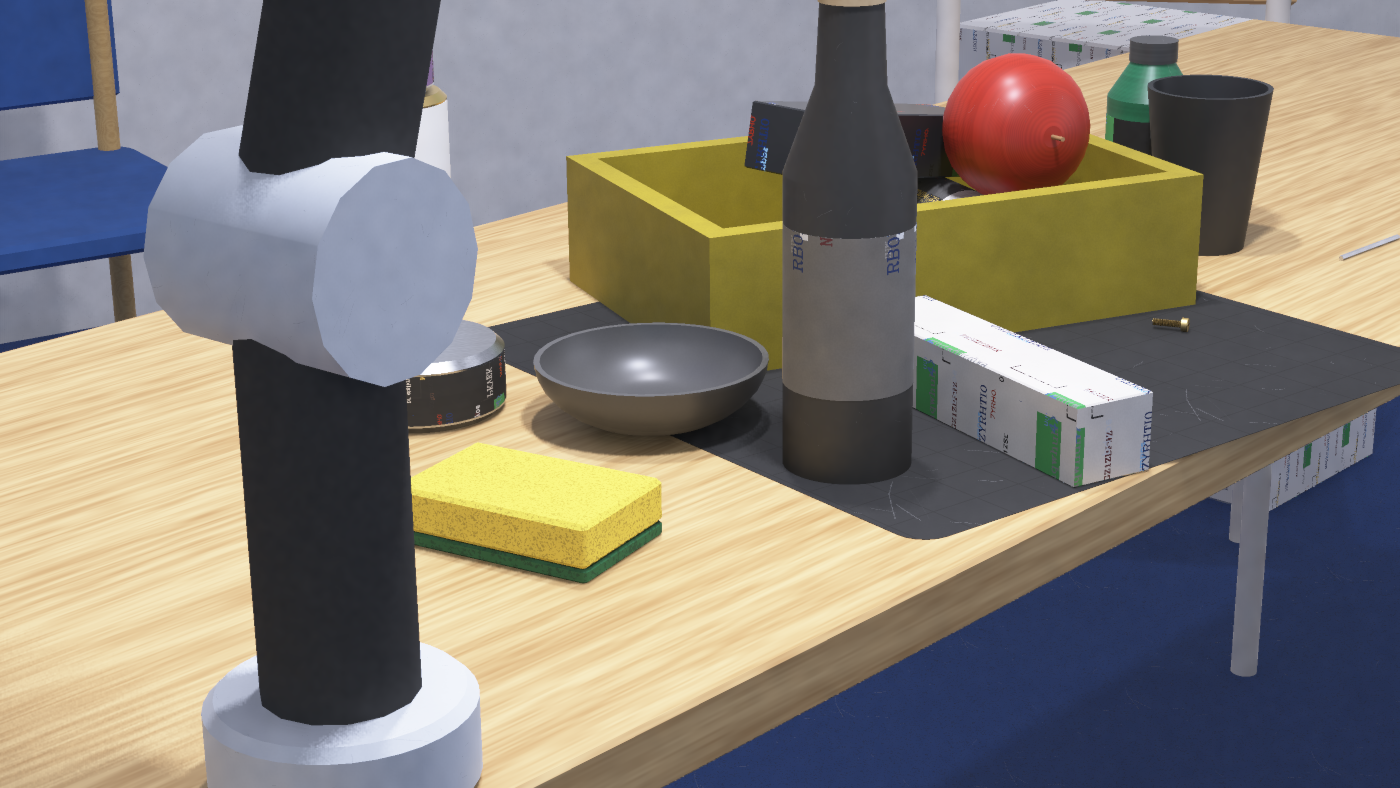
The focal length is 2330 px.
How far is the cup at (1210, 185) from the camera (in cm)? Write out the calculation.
True span ~ 11.6 cm
Edge pixels: (1210, 75), (1210, 255)
Apparent span = 255 - 75 = 180 px
Depth = focal length * true span / apparent span = 2330 * 11.6 / 180 = 150.2 cm
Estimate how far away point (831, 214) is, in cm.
101.3
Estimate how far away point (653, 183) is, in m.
1.355
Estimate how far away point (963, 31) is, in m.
3.102
